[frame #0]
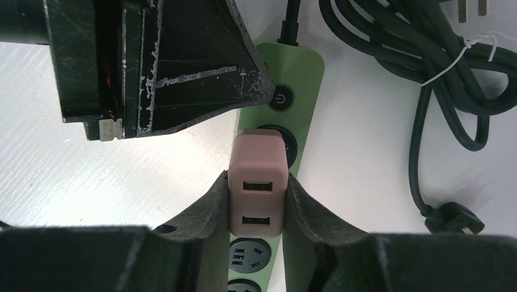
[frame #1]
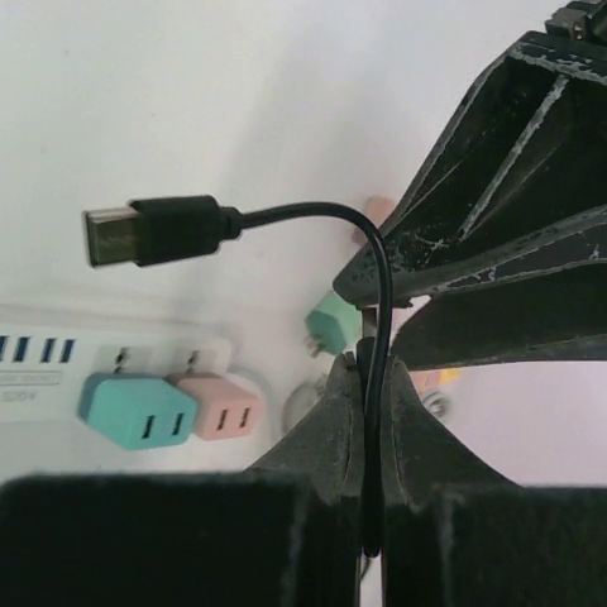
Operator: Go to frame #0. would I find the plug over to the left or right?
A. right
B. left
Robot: A
